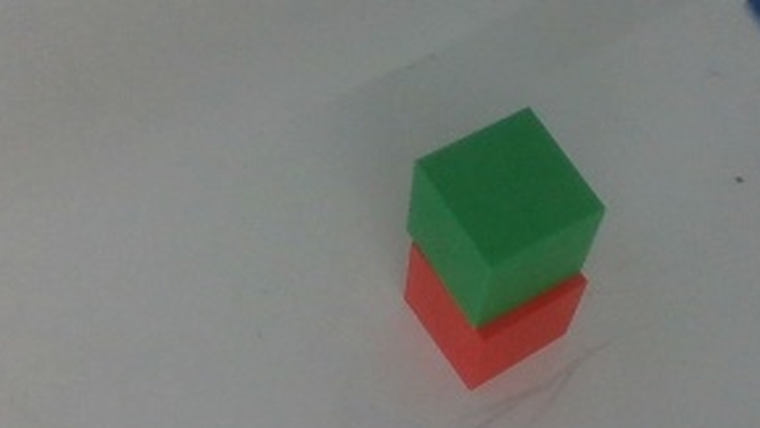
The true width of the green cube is 6.4 cm.
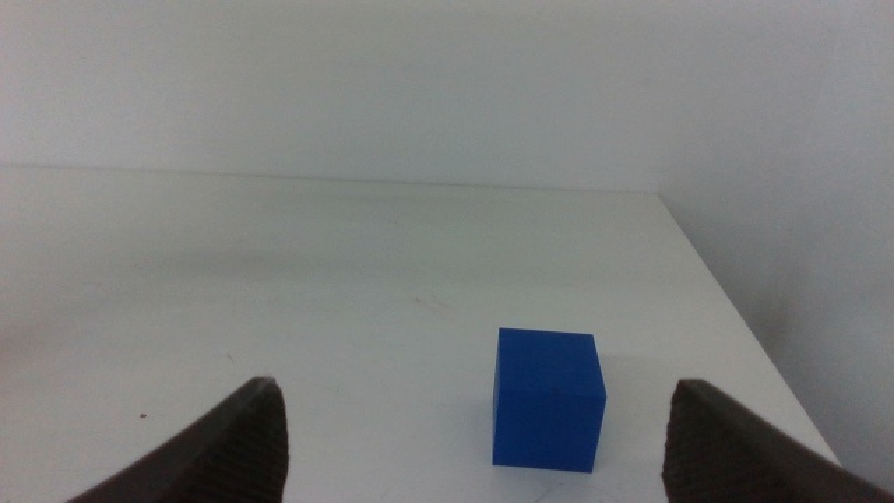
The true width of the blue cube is 4.9 cm.
